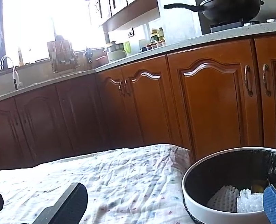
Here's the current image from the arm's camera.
Query: For this image, determine the depth of the spot at pixel (7, 182). (Unit: inches) Reply in plain English.
Result: The spot at pixel (7, 182) appears at a camera distance of 20.7 in.
Query: How far from the camera would you say the bin at (244, 196) is? (Unit: inches) Reply in plain English.
Result: The depth of the bin at (244, 196) is 10.3 in.
Query: Which one is deeper in the image, the spot at pixel (29, 57) or the spot at pixel (193, 191)? Reply in plain English.
Result: Of the spot at pixel (193, 191) and the spot at pixel (29, 57), the one sitting further away is the spot at pixel (29, 57).
